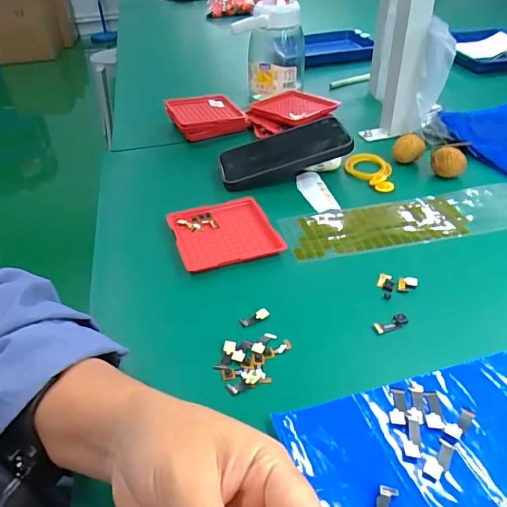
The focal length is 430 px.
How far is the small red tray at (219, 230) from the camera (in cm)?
44.3
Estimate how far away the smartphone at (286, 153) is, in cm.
53.2
